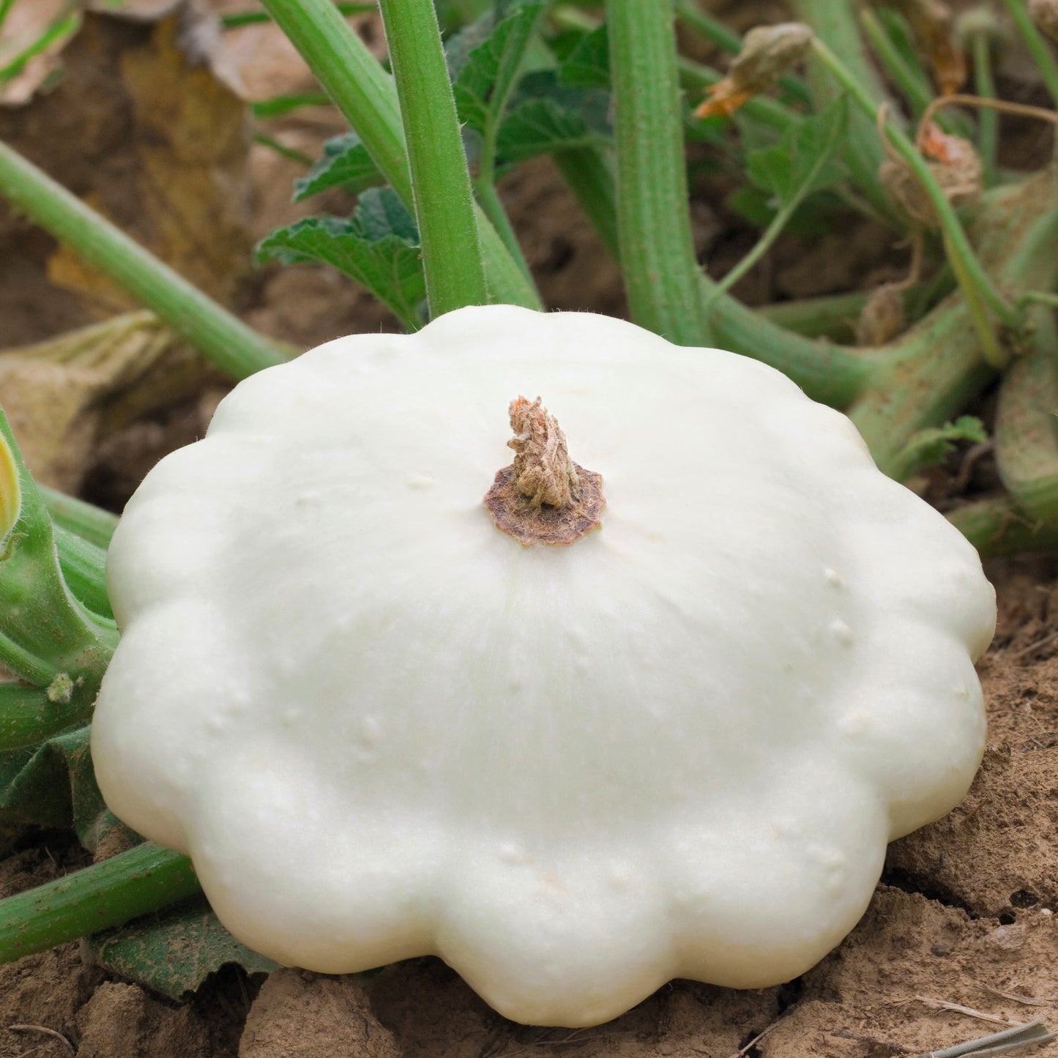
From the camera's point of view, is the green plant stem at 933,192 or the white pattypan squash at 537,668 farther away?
green plant stem
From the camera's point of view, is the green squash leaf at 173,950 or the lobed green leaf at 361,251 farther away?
lobed green leaf
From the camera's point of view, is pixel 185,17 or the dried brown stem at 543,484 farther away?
pixel 185,17
